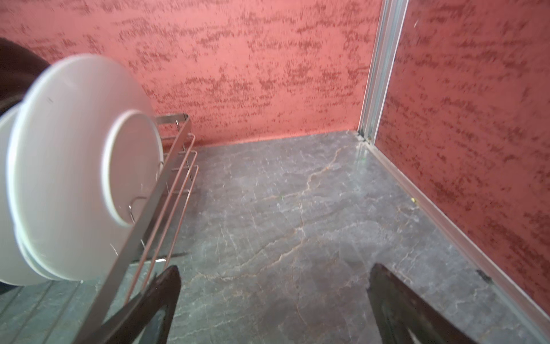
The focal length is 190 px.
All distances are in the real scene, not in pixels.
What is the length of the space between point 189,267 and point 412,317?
23.2 cm

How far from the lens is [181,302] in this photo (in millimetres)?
203

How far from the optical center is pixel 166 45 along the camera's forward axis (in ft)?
1.20

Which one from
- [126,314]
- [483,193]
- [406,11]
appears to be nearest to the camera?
[126,314]

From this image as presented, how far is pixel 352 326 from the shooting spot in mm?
177

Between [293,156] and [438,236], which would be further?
[293,156]

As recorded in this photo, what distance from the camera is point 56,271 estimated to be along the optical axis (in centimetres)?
13.6

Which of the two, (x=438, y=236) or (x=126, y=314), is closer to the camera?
(x=126, y=314)

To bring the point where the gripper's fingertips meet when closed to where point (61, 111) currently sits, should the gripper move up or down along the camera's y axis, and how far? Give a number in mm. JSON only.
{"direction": "up", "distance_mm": 85}

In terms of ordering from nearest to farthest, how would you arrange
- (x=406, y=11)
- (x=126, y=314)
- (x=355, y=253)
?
(x=126, y=314)
(x=355, y=253)
(x=406, y=11)

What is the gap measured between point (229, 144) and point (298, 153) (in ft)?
0.55

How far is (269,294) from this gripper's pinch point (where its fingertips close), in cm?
13.1

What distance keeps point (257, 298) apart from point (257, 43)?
40.0 centimetres

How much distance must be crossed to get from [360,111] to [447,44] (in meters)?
0.21

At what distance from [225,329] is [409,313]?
17.7 cm

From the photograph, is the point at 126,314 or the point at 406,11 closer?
the point at 126,314

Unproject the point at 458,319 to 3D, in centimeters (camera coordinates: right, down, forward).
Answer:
(17.0, 13.0, 17.5)

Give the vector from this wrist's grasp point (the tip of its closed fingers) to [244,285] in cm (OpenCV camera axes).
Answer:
(-2.8, 7.0, 11.7)

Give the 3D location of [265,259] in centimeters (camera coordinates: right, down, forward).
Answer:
(-0.8, 10.4, 23.3)

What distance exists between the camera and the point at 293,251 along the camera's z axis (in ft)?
0.78

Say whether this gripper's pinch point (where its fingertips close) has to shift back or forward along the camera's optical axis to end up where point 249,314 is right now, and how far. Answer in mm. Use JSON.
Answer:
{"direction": "forward", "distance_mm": 96}

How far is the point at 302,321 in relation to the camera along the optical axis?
0.598 feet

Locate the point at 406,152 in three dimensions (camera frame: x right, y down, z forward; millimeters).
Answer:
(275, -28, 393)

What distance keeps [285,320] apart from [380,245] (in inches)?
5.44

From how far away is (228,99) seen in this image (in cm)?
43.4

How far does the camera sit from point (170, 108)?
16.92 inches

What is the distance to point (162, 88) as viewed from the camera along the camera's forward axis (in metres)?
0.41
